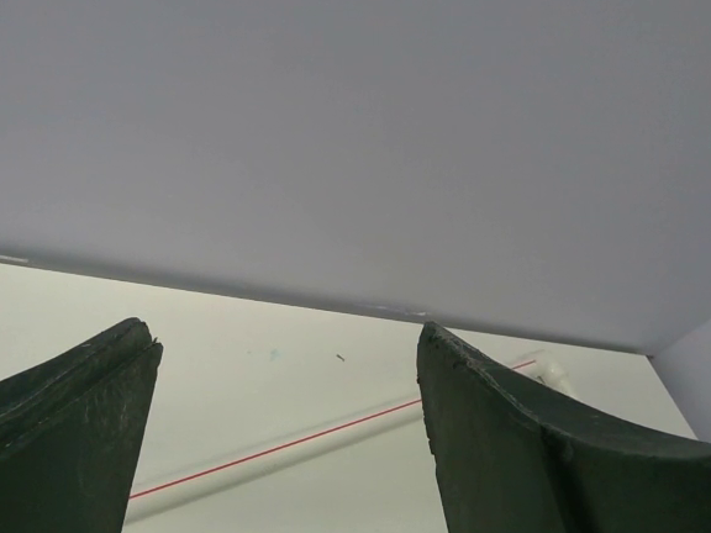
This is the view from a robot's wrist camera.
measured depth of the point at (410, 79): 45.9 centimeters.
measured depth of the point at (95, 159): 46.4 centimeters.
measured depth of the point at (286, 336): 59.9 centimeters.
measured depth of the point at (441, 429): 12.2 centimeters.
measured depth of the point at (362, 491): 52.2 centimeters.
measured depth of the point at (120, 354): 11.7 centimeters.
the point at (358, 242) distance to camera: 59.7 centimeters.
